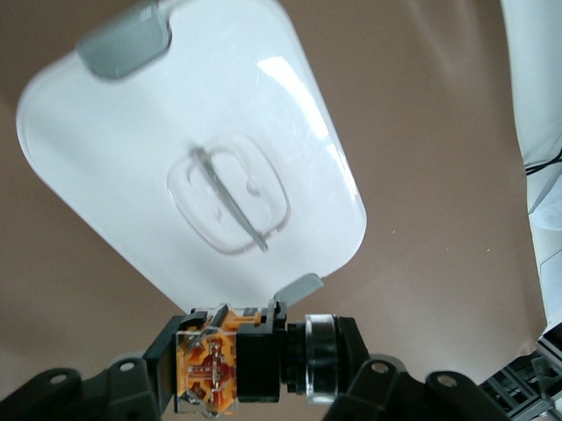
> Depth to the orange switch near (x=249, y=360), please. Reply in plain English.
About 12.7 cm from the camera.
> Is the spot at pixel (x=414, y=42) farther from the camera than the spot at pixel (x=257, y=281)? Return a boolean.
True
> Of the spot at pixel (x=29, y=210) and the spot at pixel (x=515, y=70), which sits deeper in the scene? Reply in plain English.
The spot at pixel (x=515, y=70) is further away.
